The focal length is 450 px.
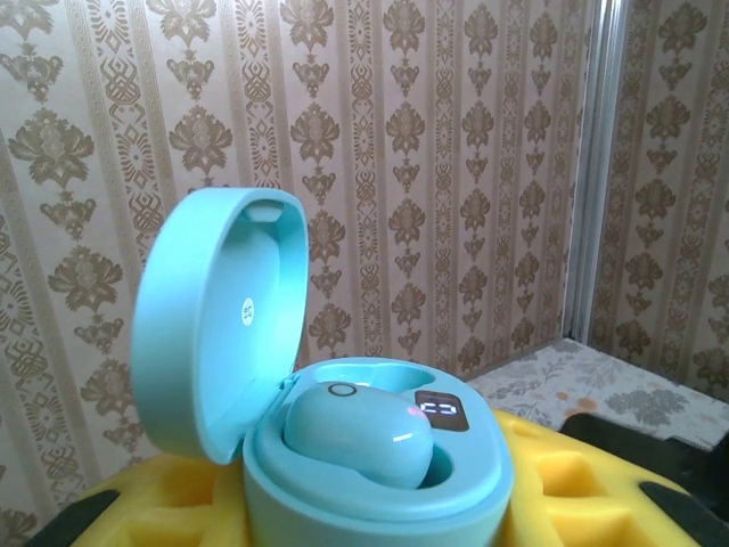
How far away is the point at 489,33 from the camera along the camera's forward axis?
67.1 cm

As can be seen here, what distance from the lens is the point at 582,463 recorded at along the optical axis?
0.222 feet

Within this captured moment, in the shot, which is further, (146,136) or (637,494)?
(146,136)

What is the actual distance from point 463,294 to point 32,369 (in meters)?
0.616

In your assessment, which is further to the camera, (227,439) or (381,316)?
(381,316)

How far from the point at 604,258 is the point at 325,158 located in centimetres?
62.0

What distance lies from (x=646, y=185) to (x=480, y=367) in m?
0.446

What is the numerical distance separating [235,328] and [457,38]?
68.7cm

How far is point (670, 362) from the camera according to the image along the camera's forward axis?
0.813 meters

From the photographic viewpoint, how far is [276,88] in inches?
20.90

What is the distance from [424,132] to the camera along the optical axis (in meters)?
0.656

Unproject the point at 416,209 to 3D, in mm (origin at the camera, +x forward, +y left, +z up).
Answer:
(684, -74, 100)

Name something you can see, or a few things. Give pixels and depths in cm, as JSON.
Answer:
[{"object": "lid", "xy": [216, 332], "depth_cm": 6.9}, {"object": "case", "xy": [377, 490], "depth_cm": 5.1}]

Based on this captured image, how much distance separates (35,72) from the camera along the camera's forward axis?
41.4 centimetres

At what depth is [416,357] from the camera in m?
0.760

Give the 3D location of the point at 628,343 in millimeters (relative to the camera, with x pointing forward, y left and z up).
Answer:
(877, -518, -138)

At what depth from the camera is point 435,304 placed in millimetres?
753

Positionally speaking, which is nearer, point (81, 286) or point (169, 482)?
point (169, 482)
